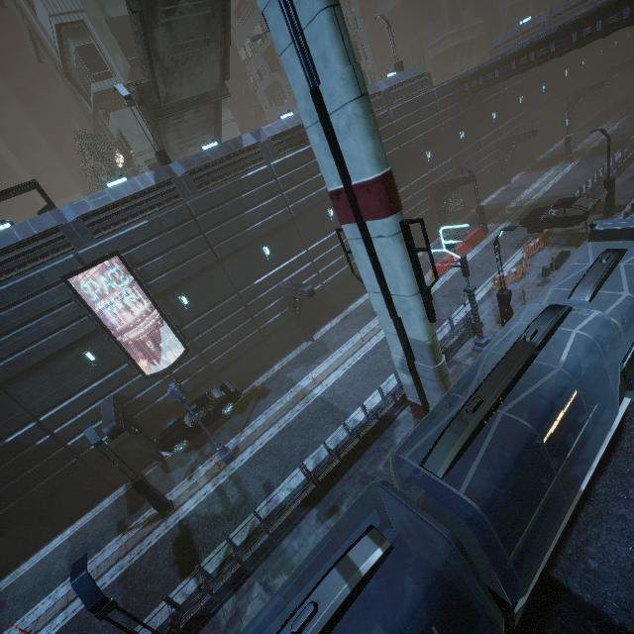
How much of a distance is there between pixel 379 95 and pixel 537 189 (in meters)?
18.2

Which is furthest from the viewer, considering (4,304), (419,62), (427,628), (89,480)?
(419,62)

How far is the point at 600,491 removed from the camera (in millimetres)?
10148

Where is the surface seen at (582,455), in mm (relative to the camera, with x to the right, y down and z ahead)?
(6929, 3600, 8258)

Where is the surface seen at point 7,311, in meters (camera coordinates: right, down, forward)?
(-14.07, -0.25, 14.41)

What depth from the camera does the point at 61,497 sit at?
16.8 m

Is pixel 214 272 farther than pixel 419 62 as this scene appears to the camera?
No

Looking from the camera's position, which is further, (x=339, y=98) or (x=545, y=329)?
(x=545, y=329)

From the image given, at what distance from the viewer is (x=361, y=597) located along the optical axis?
21.8ft

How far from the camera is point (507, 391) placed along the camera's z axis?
24.2ft

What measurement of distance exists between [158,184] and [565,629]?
23.3m

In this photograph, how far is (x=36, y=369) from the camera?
15438mm

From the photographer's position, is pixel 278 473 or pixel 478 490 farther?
pixel 278 473

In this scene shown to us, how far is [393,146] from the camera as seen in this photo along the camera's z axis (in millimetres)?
25859

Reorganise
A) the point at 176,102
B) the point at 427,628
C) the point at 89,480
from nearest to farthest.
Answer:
1. the point at 427,628
2. the point at 89,480
3. the point at 176,102

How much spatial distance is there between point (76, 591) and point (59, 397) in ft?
39.9

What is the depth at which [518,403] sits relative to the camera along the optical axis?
9109 millimetres

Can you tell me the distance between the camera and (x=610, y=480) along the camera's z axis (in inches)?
405

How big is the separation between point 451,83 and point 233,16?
1177 inches

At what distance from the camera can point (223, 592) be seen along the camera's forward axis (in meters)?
10.7

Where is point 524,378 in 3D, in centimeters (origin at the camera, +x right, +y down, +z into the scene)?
(625, 186, 954)

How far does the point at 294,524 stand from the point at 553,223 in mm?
23214

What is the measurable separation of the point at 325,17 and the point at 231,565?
16.4 metres
